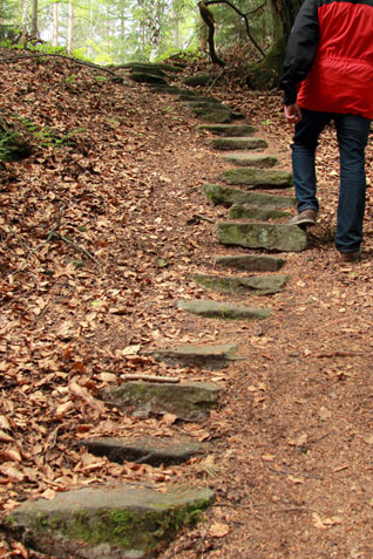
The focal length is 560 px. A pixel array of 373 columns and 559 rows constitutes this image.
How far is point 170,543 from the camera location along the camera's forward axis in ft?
7.93

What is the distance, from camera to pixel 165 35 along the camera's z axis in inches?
983

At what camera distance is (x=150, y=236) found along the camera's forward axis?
5.68 m

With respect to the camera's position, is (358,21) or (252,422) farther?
(358,21)

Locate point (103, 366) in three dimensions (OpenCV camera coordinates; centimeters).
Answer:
(-55, 58, 370)

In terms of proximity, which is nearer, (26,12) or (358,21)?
(358,21)

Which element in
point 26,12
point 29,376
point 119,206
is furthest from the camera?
point 26,12

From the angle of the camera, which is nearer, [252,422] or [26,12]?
[252,422]

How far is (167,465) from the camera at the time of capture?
2888 millimetres

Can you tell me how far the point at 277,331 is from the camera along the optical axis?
405cm

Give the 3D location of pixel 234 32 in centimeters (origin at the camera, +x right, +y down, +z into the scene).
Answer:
(117, -607, 1372)

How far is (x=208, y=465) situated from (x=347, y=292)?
87.0 inches

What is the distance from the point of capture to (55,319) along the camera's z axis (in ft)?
13.8

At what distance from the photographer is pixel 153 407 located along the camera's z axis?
3.38m

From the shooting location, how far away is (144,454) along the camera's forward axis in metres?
2.95

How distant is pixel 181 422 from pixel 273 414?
21.4 inches

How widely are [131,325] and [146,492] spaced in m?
1.77

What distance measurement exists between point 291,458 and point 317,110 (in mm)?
3196

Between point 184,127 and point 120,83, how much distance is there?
2.17m

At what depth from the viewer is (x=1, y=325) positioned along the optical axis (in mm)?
3986

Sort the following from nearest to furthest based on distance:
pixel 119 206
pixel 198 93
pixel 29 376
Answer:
pixel 29 376
pixel 119 206
pixel 198 93

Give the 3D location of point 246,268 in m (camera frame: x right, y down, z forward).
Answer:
(0.56, -0.10, 5.16)

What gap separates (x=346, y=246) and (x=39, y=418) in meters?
3.03
